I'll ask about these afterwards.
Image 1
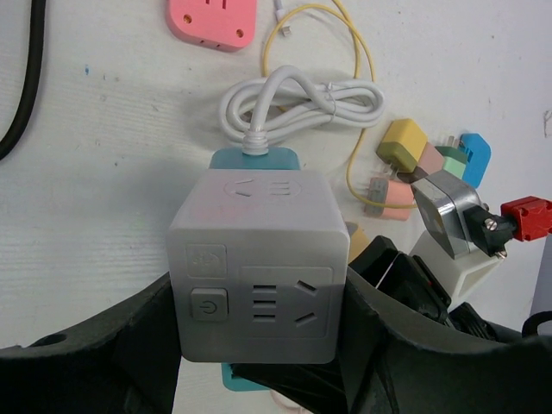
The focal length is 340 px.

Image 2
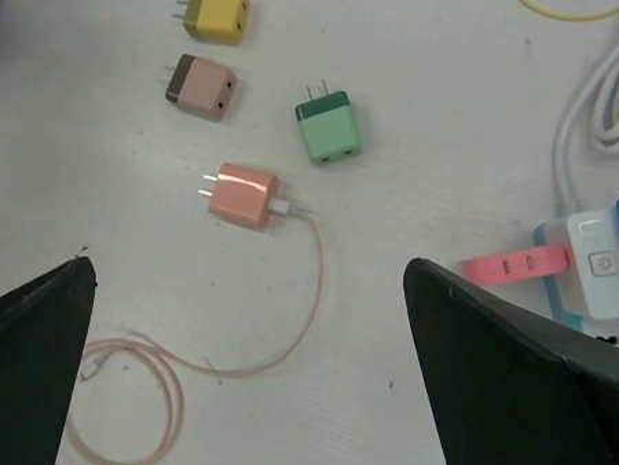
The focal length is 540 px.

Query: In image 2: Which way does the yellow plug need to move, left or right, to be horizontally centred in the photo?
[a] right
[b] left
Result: [a] right
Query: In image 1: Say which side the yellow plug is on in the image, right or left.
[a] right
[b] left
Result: [a] right
